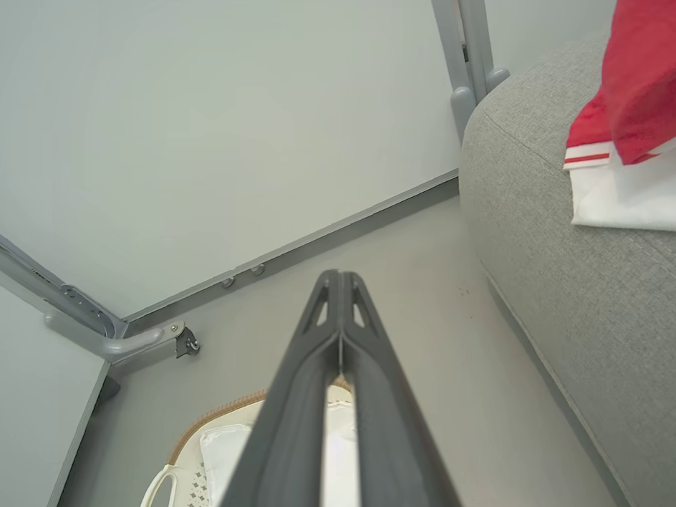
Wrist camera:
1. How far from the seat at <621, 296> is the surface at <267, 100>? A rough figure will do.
58 centimeters
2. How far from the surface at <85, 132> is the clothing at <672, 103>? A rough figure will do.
76 centimeters
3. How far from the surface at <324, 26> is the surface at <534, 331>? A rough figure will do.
53 centimeters
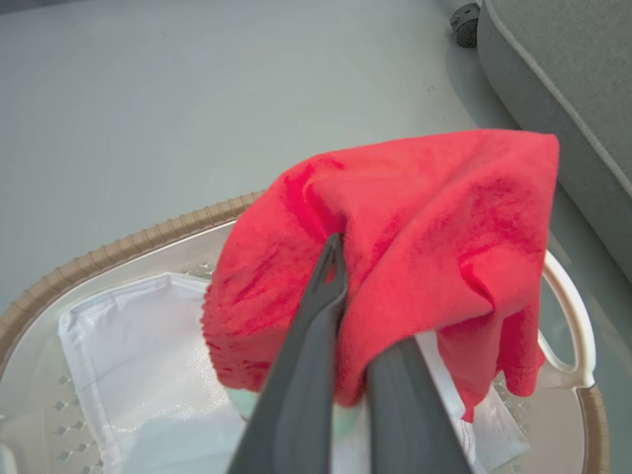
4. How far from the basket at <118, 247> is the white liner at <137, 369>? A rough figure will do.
9 centimeters
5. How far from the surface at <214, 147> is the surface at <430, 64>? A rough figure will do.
34 centimeters
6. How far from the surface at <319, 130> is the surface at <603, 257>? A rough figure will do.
40 centimeters
